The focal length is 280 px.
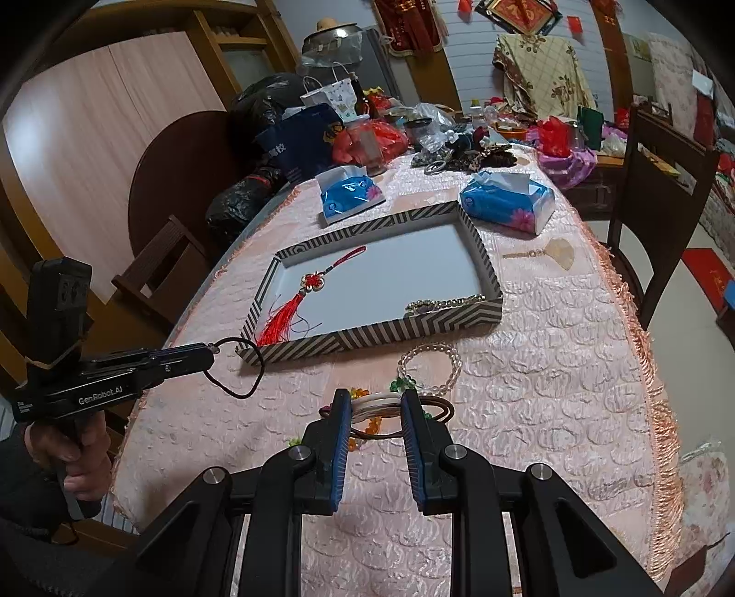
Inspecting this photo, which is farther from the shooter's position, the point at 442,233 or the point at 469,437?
the point at 442,233

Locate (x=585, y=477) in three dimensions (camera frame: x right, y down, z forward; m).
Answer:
(0.174, 0.122, 0.155)

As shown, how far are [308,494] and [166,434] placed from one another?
427 mm

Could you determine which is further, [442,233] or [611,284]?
[442,233]

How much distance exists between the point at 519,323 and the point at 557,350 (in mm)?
53

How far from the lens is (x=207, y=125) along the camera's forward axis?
41.04 inches

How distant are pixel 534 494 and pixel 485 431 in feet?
0.581

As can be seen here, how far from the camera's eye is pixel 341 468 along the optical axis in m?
0.082

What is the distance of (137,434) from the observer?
1.187ft

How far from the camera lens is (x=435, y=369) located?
276 mm

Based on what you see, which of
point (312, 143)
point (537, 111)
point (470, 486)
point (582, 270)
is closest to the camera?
point (470, 486)

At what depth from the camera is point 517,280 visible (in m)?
0.310

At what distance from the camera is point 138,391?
0.135m

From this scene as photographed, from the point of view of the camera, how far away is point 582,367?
8.44 inches

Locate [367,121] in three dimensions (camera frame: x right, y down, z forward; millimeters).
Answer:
(-5, -533, 597)

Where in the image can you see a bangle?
(375,403)

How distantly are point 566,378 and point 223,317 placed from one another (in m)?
0.537

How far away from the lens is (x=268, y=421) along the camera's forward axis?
0.983 ft
